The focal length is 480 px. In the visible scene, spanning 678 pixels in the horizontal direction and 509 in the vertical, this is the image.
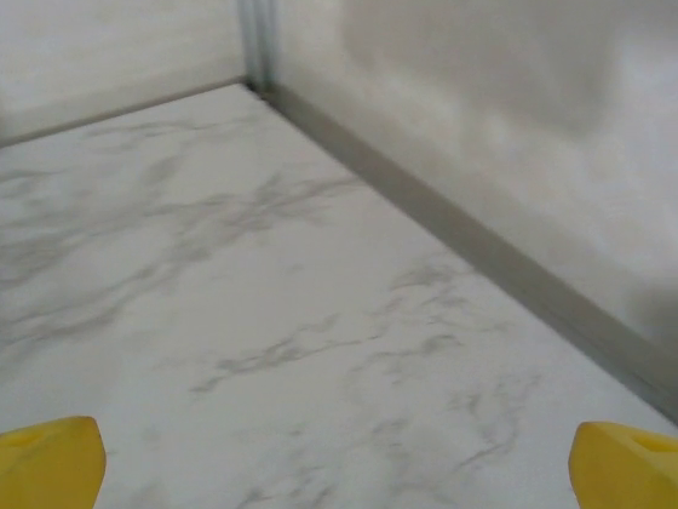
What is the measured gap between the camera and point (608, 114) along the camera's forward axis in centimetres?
28.1

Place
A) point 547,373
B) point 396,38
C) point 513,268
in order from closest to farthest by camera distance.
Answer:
point 547,373 < point 513,268 < point 396,38

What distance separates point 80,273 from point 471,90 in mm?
310

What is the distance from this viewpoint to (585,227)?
32.3 centimetres

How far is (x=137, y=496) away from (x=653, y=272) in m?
0.318

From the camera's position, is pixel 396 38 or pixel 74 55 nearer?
pixel 396 38

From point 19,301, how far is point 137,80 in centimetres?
30.7

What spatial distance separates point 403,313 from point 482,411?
78 mm

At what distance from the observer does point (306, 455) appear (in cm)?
23.8

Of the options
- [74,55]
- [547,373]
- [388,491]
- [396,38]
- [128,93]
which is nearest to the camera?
[388,491]

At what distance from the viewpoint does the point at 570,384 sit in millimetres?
271

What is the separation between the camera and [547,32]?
0.291m

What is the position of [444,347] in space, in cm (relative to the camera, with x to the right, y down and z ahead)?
(6.4, 5.6, 28.9)

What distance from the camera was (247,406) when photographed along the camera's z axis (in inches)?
10.12

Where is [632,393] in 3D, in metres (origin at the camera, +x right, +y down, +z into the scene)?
(0.167, 0.079, 0.269)

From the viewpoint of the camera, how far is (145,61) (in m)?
0.513

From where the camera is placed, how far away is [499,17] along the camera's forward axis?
1.031ft

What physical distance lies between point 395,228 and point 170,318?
17.6 centimetres

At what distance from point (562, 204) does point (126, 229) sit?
31.9cm

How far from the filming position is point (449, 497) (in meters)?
0.225

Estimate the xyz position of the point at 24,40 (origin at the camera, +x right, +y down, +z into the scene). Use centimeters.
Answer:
(-29.2, -19.8, 43.8)

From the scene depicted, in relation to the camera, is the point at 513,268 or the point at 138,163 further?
the point at 138,163

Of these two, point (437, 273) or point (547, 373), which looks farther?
point (437, 273)
